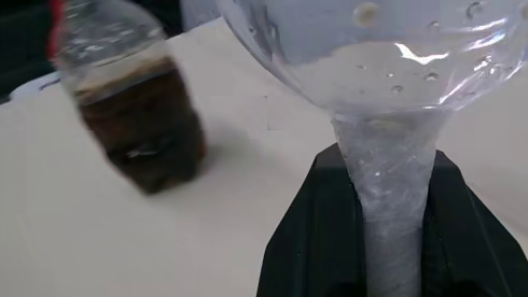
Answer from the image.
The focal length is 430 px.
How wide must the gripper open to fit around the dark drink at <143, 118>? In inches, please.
About 2.5 in.
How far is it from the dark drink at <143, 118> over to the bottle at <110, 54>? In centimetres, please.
Somewhere around 4.6 cm.
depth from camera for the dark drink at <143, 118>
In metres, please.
The camera is 0.287 m from the dark drink at <143, 118>.
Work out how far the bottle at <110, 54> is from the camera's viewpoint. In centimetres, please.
It's roughly 27.0 cm from the lens.
